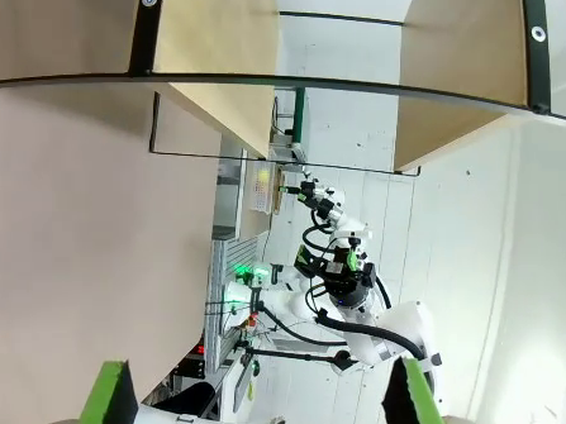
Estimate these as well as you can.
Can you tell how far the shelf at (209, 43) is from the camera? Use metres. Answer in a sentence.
That's 0.27 metres.

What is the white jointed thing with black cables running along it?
It is a robot arm.

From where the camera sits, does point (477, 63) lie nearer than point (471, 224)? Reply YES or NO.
YES

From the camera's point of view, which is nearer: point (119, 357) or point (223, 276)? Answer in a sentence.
Point (119, 357) sits closer.

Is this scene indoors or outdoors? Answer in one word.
Indoors

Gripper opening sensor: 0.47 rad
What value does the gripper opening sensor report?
0.47 rad

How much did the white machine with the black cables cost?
The photo can't show what it cost, so I can't tell.

